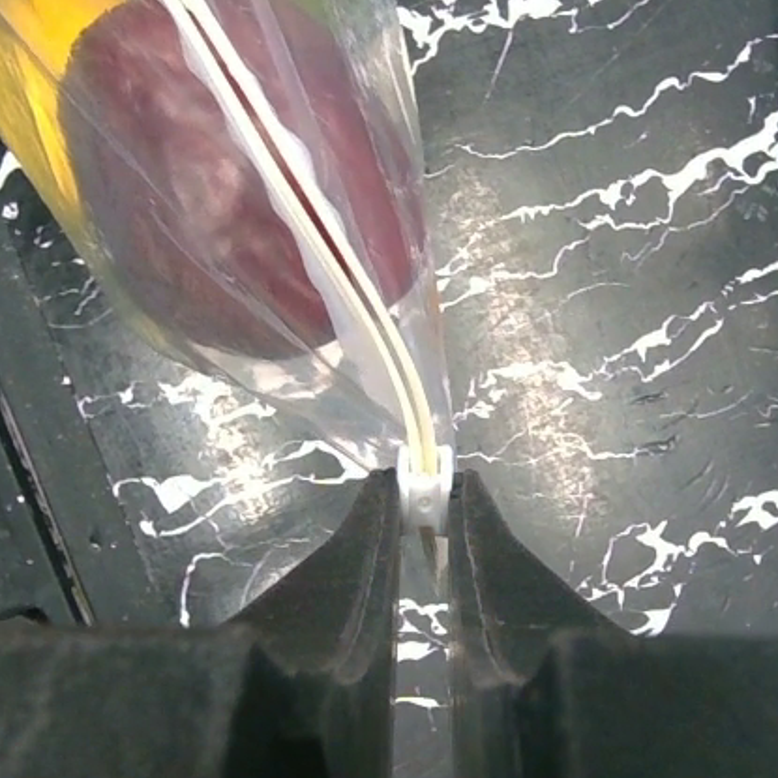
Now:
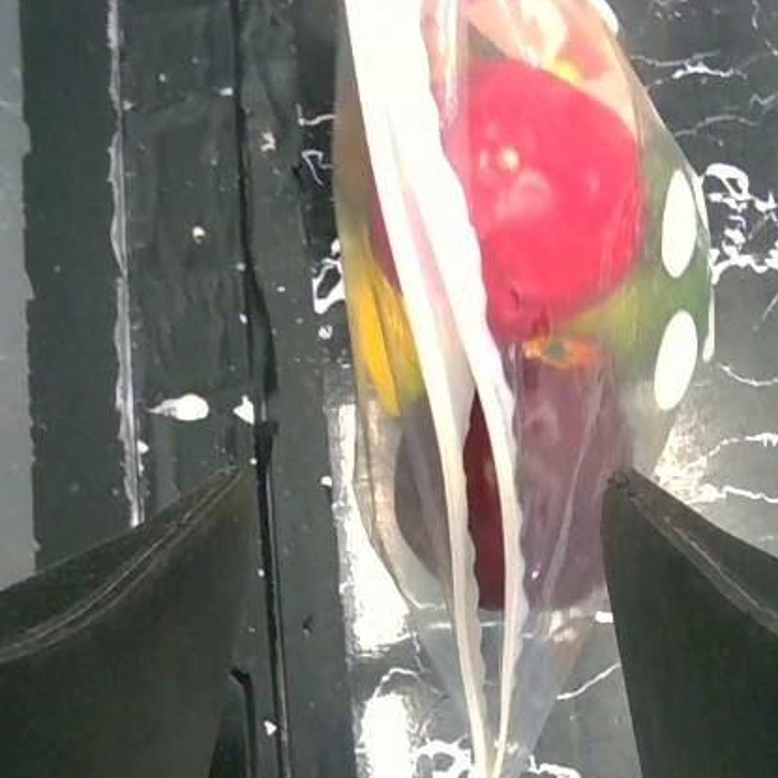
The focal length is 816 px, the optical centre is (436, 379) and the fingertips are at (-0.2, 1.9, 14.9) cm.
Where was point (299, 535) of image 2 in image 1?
[56, 446]
